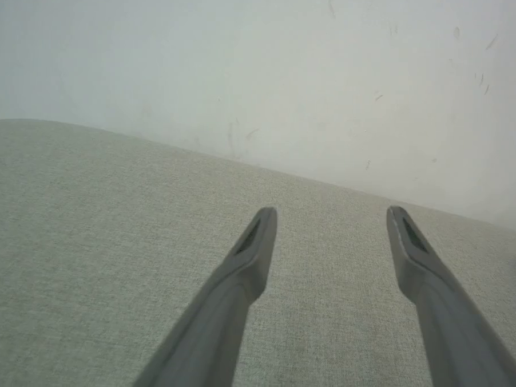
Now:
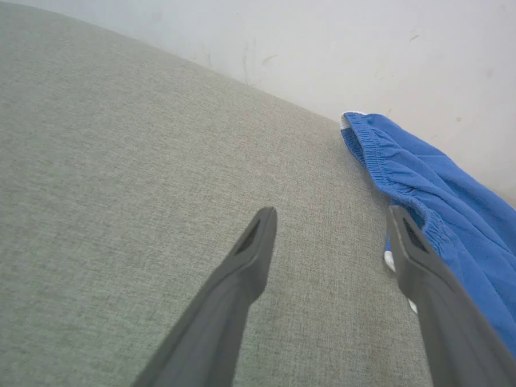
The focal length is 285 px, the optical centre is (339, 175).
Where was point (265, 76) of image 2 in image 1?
[249, 148]
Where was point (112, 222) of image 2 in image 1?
[113, 317]
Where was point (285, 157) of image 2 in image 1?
hidden
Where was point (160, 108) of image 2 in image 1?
[152, 201]
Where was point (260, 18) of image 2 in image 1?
[239, 100]
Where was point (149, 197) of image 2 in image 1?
[145, 288]
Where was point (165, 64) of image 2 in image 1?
[156, 156]
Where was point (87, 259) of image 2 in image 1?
[94, 354]
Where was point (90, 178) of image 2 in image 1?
[92, 279]
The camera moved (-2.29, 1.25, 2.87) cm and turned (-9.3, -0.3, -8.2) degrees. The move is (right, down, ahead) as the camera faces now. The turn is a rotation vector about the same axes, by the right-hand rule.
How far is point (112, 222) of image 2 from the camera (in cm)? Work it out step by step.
In image 1: (113, 317)
Lens distortion: too large to triangulate
Estimated depth ≈ 15.1 cm
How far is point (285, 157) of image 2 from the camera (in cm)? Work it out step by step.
In image 1: hidden, so can't triangulate
Estimated depth ≈ 25.8 cm
